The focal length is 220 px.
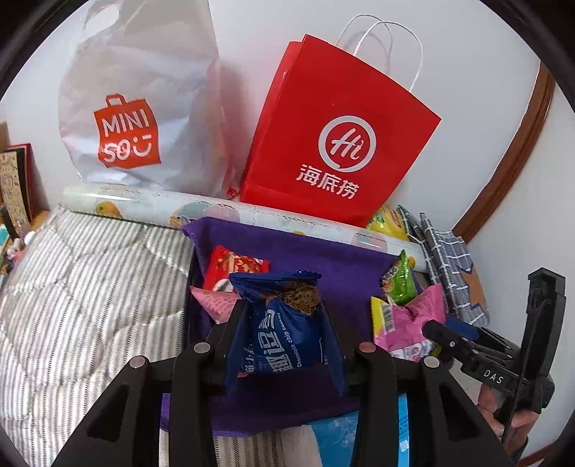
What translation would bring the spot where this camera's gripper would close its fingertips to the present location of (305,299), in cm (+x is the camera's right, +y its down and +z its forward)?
(1.2, -0.9, -1.8)

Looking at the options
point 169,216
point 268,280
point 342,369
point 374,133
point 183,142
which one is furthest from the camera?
point 374,133

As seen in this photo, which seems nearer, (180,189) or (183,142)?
(183,142)

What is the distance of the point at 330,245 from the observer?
0.30 m

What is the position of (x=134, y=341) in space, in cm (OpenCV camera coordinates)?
(-12.9, 7.9, 14.7)

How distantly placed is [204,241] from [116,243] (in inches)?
4.47

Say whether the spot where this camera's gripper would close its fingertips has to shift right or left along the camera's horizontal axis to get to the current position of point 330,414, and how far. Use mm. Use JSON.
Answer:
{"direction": "right", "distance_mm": 34}

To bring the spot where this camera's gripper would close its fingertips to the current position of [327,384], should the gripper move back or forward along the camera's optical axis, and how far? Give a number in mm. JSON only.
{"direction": "forward", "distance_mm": 46}

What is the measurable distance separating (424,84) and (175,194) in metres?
0.47

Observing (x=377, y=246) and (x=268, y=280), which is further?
(x=377, y=246)

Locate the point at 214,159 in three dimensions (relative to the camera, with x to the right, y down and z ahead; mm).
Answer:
(-90, -117, 260)

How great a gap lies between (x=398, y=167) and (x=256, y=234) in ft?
0.78

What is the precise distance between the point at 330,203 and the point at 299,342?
268mm

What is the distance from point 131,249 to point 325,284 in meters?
0.24

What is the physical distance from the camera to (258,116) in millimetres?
315

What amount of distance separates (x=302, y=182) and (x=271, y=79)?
0.18 m

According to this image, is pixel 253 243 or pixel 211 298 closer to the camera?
pixel 211 298

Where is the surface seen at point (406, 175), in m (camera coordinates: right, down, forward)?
(0.285, -0.172, 0.431)

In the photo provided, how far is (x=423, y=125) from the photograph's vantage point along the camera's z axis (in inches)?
9.23

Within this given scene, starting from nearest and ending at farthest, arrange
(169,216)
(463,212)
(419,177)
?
(169,216) < (419,177) < (463,212)

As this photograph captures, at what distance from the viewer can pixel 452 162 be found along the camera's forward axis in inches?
15.88

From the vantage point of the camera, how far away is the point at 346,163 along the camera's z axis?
0.943 ft

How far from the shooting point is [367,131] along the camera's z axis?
0.827 feet

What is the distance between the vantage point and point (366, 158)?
0.28 meters

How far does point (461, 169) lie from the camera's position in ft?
1.37

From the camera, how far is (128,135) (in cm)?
18.1

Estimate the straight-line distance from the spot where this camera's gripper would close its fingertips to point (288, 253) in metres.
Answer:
0.15
